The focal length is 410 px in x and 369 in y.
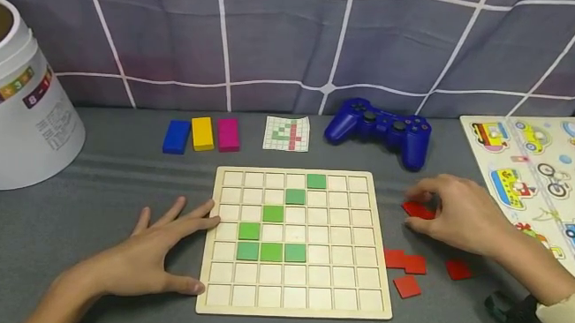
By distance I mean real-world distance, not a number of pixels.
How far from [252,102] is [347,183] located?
209 millimetres

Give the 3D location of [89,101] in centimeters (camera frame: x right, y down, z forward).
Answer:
(-31.8, -10.8, 65.0)

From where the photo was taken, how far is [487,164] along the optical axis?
61.7cm

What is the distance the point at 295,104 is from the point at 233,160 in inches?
5.91

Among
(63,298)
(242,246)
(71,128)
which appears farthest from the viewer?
(71,128)

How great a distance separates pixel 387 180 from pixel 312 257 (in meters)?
0.172

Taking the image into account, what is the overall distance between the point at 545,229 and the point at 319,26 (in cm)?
42.1

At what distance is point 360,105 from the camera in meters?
0.630

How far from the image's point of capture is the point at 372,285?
48.9cm

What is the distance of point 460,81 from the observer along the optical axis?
603 mm

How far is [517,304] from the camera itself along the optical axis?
444 millimetres

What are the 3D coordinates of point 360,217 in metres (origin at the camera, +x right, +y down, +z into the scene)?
(0.097, 0.083, 0.545)

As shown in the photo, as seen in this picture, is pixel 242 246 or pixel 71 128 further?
pixel 71 128

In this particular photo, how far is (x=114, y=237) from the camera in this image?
20.11 inches

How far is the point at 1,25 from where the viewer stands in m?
0.470

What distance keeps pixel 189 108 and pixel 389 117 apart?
0.315 metres

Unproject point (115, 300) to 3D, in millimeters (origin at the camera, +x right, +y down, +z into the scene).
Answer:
(-191, 171, 451)

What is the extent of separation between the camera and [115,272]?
40.6 centimetres

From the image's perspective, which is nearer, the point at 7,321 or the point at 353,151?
the point at 7,321

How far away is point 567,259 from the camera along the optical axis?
525 mm

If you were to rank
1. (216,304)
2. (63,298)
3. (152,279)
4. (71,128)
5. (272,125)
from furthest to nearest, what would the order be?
(272,125), (71,128), (216,304), (152,279), (63,298)

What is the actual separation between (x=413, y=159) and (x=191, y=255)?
0.343 metres

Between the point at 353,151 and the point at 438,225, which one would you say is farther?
the point at 353,151
